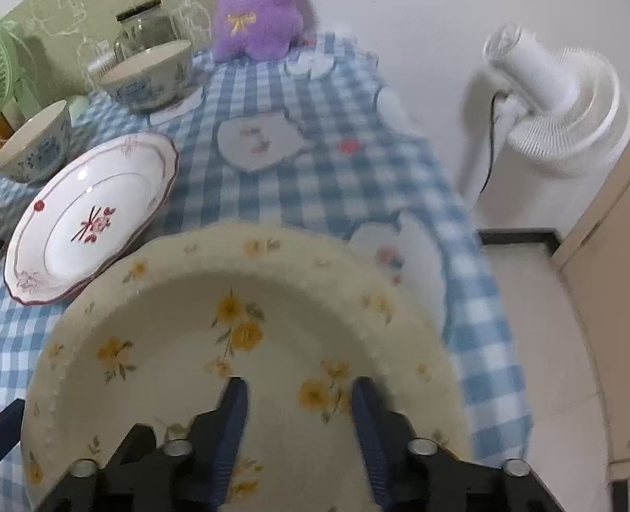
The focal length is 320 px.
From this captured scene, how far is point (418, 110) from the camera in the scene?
0.625 meters

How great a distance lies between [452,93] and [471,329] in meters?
0.616

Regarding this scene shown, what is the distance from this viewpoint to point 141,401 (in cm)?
13.0

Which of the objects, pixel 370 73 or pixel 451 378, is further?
pixel 370 73

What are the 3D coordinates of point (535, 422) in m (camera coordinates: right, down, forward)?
(0.691, 0.471, 0.716)

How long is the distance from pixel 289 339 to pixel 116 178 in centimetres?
22.9

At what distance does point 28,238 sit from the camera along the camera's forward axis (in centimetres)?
20.0

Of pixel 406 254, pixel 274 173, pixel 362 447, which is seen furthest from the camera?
pixel 274 173

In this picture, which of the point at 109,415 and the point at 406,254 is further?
the point at 406,254

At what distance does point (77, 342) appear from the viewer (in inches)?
4.82

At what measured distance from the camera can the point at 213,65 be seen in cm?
41.1

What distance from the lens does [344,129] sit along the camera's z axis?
27.6 cm

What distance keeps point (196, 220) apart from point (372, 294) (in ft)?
0.473

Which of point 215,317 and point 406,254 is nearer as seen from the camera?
point 215,317

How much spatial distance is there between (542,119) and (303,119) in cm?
43.0

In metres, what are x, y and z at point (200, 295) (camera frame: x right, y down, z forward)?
(-0.055, 0.018, 0.146)

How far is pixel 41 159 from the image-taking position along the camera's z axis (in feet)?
0.828

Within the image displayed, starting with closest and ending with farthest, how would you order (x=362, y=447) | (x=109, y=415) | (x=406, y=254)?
1. (x=362, y=447)
2. (x=109, y=415)
3. (x=406, y=254)

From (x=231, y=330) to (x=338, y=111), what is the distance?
24.1 centimetres

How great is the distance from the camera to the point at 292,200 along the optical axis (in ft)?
0.727

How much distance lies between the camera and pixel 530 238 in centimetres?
105.1

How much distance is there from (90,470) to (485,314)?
19.3 centimetres

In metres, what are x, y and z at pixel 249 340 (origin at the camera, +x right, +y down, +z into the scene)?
(-0.031, 0.040, 0.147)
